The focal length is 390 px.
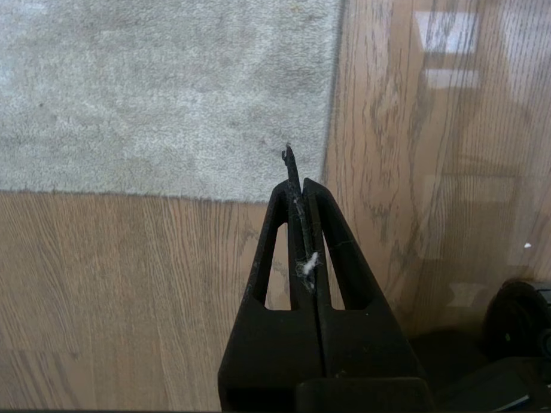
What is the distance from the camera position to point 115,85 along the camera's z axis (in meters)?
0.44

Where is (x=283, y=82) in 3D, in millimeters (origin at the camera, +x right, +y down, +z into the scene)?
(8, -136, 430)

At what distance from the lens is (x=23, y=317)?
608 millimetres

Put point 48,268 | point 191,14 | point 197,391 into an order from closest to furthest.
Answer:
point 191,14 < point 48,268 < point 197,391

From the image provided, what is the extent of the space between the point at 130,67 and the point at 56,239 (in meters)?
0.27

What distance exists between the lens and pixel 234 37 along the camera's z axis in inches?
16.36

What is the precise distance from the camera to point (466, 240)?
52.3 centimetres

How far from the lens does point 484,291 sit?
1.819 feet

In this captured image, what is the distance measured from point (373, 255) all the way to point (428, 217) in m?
0.09

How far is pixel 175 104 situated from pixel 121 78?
0.07m

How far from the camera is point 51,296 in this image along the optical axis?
0.58 metres

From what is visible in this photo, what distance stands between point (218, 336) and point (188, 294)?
0.09 m

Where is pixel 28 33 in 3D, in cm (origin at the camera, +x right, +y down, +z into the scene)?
(-27.3, -19.2, 42.1)

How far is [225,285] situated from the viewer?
1.825 feet

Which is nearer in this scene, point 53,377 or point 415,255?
point 415,255

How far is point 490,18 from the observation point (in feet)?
1.37

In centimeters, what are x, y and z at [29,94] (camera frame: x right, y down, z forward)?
(-28.9, -13.2, 44.8)

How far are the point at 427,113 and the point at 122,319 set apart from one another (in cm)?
51.8

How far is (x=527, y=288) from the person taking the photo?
49.1 centimetres

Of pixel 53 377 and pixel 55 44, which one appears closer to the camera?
pixel 55 44

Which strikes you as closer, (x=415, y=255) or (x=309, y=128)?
(x=309, y=128)

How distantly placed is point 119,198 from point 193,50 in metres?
0.21

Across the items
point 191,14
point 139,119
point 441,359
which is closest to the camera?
point 191,14
